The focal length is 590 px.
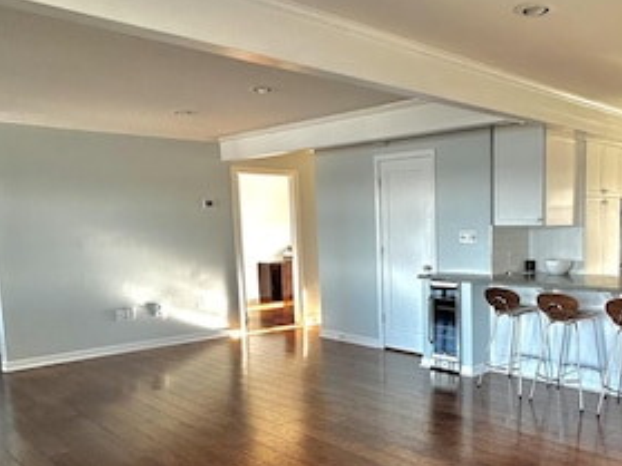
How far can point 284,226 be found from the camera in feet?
37.9

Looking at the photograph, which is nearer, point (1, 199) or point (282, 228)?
point (1, 199)

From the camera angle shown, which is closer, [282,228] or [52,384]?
[52,384]

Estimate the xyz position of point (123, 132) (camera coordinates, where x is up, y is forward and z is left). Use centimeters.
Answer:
(108, 755, 196)

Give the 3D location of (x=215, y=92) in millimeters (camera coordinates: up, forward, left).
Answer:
(1116, 5322, 696)

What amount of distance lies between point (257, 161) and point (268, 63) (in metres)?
5.27

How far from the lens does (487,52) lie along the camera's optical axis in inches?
153

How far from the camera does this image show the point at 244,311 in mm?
8014

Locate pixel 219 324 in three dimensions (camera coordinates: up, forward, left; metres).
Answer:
(-1.22, 8.19, 1.09)

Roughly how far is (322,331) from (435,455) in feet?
14.5

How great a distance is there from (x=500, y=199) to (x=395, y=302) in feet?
6.15

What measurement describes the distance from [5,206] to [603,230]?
6.03 m

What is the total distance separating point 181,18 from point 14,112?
4264 millimetres

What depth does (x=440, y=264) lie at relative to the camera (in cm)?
609

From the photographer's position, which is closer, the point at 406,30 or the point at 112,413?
the point at 406,30

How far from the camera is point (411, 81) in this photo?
382 cm

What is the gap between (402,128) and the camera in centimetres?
581

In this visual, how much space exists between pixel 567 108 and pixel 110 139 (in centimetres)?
503

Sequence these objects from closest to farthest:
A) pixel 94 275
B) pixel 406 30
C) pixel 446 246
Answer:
1. pixel 406 30
2. pixel 446 246
3. pixel 94 275

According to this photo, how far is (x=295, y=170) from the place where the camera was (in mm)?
8727

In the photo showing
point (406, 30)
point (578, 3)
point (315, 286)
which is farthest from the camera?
point (315, 286)

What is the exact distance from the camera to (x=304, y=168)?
8.85 m

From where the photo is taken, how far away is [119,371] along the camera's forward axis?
649 cm
